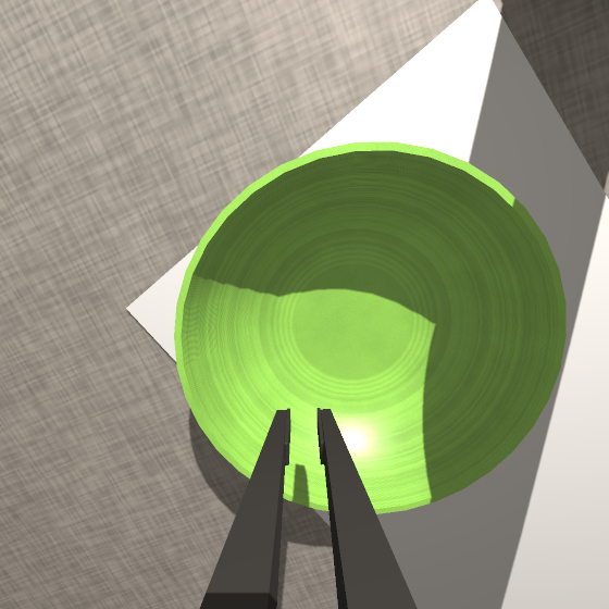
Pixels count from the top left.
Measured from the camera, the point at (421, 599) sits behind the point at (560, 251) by 5.1cm.
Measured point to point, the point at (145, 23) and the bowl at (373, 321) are 19.0cm apart.
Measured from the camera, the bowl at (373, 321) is 17.2cm away.
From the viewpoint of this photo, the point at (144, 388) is 18.9cm away.
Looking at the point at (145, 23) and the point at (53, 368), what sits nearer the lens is the point at (145, 23).
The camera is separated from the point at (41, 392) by 19.1cm.
